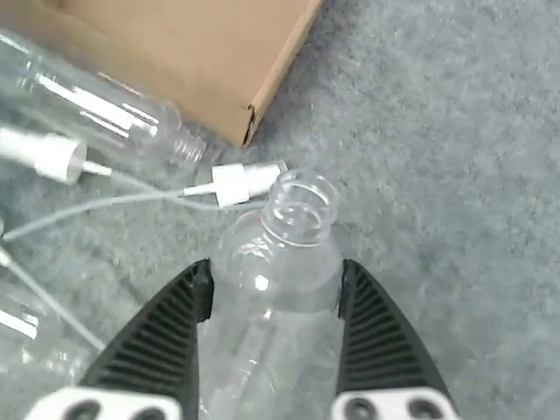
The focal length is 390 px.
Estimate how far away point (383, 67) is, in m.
0.277
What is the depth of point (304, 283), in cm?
12.9
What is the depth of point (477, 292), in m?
0.261
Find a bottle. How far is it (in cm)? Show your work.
Pixel: (84, 105)
Endpoints: (80, 139), (108, 77)
Span in pixels = √((108 - 80)² + (139 - 77)²) = 68 px
Physical span ≈ 4.2 cm
Depth = focal length × physical span / span in pixels = 390 × 4.2 / 68 = 24.1 cm
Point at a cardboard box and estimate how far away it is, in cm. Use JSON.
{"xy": [216, 57], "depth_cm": 25.1}
